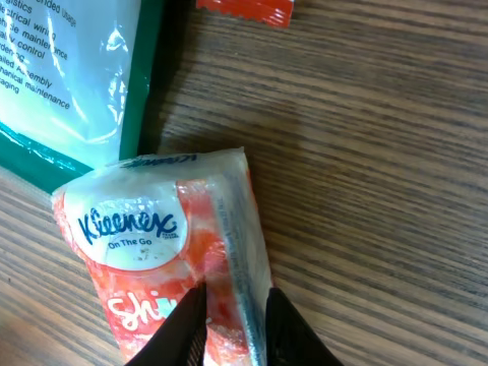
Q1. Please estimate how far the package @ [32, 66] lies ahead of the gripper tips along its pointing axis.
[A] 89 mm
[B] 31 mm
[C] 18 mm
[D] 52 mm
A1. [B] 31 mm

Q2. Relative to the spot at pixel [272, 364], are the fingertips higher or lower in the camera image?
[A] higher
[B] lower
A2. [A] higher

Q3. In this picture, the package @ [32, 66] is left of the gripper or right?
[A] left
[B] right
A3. [A] left

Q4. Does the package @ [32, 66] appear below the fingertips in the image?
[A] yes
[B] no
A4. [B] no

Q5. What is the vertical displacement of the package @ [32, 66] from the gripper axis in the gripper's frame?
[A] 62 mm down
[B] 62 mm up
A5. [B] 62 mm up

